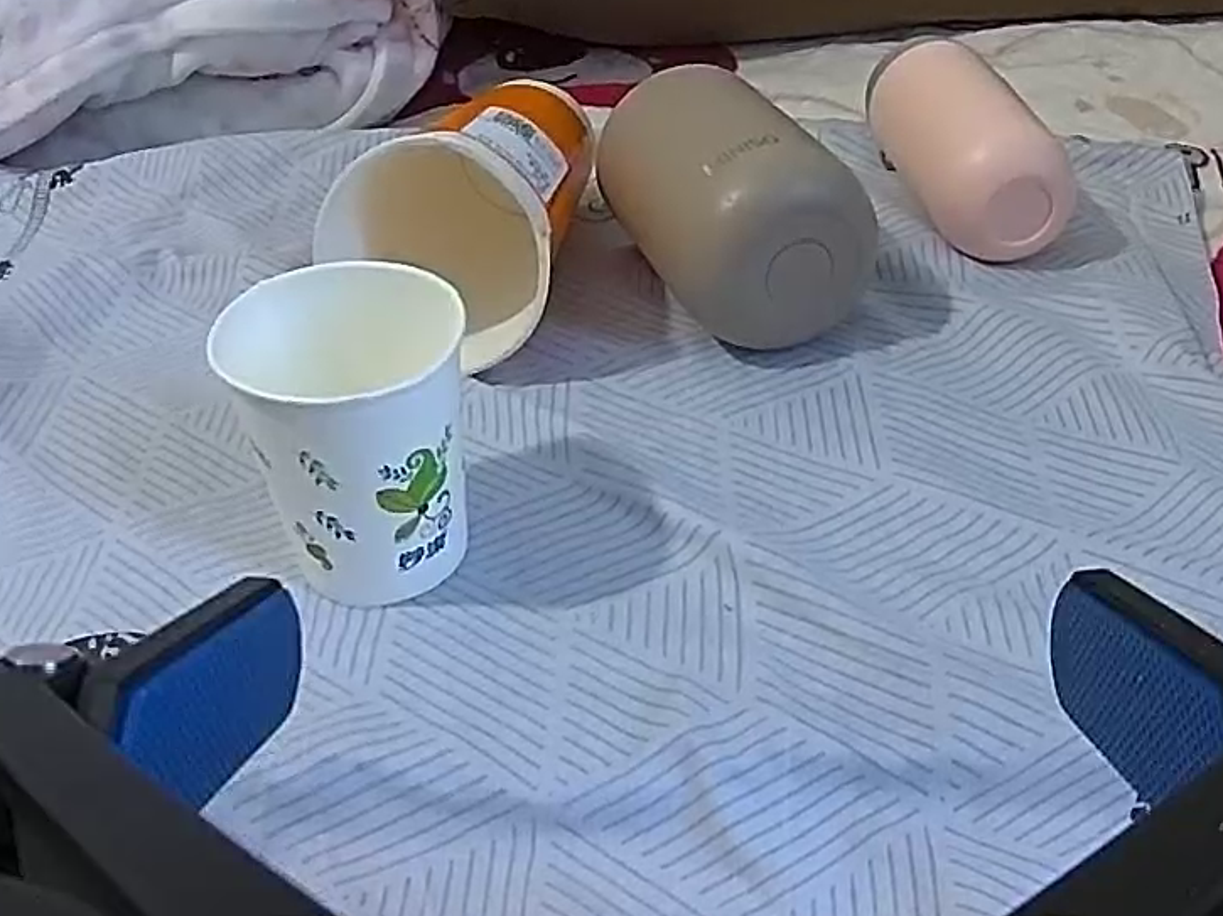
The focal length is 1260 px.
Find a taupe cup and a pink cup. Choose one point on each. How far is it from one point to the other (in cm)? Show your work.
Taupe cup: at (743, 208), depth ≈ 41.4 cm
Pink cup: at (974, 149), depth ≈ 47.3 cm
Offset in the image plane ≈ 9.8 cm
Depth offset = 47.3 − 41.4 = 5.9 cm
Total distance = √(offset in the image plane² + depth offset²) = √(9.8² + 5.9²) = 11.4 cm
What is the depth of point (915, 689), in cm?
31.5
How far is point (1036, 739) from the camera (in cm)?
29.8
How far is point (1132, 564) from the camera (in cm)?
35.0
